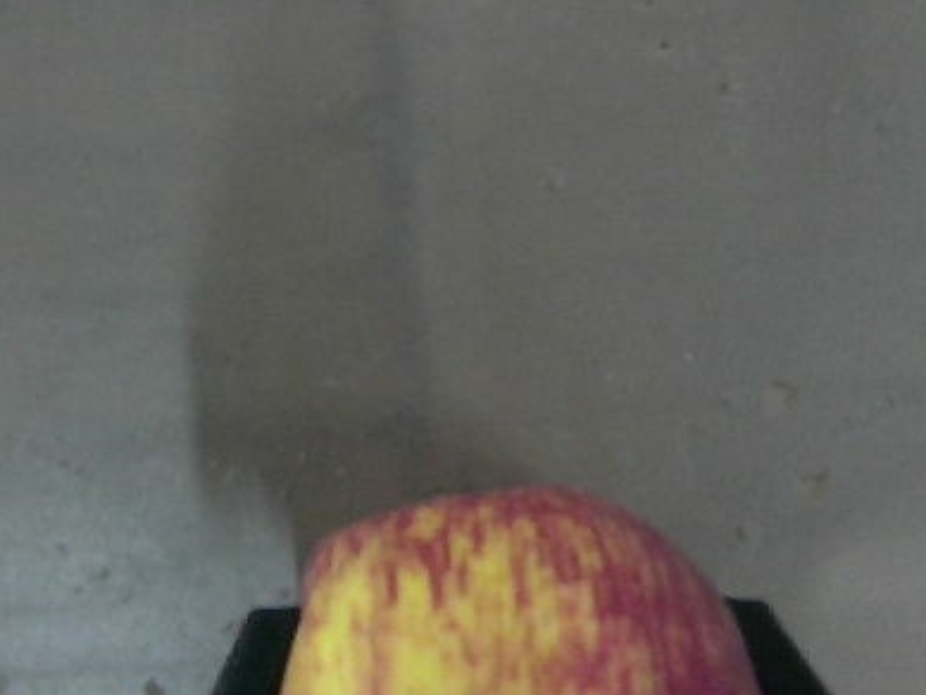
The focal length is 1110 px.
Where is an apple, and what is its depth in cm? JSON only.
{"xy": [515, 665], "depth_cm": 10.8}
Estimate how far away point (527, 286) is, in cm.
15.1
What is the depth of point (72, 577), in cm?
15.6
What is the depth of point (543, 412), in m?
0.154
